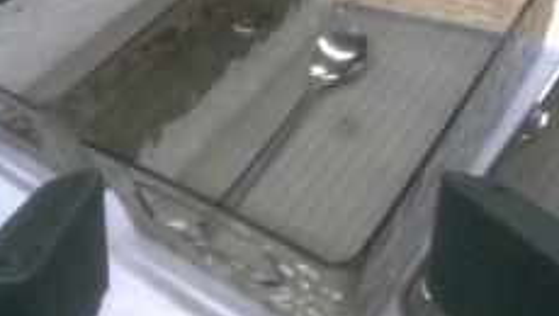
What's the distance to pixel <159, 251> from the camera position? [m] Roughly 0.295 m.
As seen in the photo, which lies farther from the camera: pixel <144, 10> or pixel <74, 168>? It would be pixel <144, 10>.
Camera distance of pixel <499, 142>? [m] Estimated at 0.312 m.
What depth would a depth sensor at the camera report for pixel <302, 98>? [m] The camera is 0.360 m from pixel <302, 98>.
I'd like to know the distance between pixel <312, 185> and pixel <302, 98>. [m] 0.075 m or so.
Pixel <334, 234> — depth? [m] Approximately 0.286 m.
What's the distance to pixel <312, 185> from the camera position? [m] It's 0.311 m away.
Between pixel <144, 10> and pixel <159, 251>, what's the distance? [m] It's about 0.264 m.
